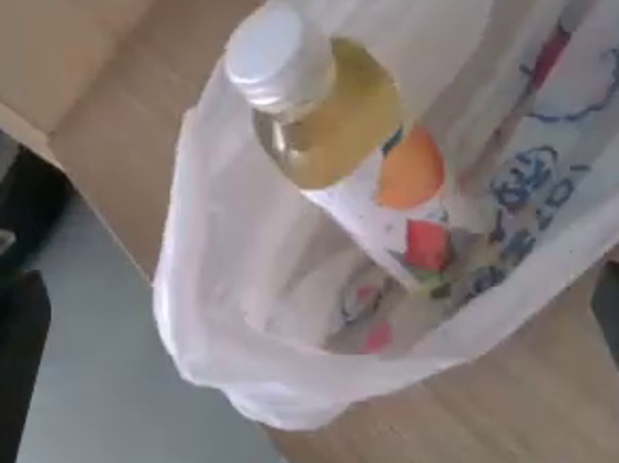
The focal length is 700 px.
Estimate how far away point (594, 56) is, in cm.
37.4
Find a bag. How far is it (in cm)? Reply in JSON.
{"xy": [583, 60], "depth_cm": 37.7}
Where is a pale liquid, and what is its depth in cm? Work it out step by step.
Position in the image: (318, 139)
Edge pixels: (278, 167), (383, 68)
Apparent size = sqrt((383 - 278)^2 + (167 - 68)^2) = 144 px
Real size: about 5.8 cm
Depth = focal length * real size / apparent size = 700 * 5.8 / 144 = 28.2 cm
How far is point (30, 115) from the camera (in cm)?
66.8
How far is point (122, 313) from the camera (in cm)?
173.7
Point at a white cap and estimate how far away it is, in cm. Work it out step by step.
Position in the image: (279, 60)
Edge pixels: (242, 23), (317, 98)
Apparent size = sqrt((317 - 242)^2 + (98 - 23)^2) = 106 px
Real size: about 3.9 cm
Depth = focal length * real size / apparent size = 700 * 3.9 / 106 = 25.8 cm
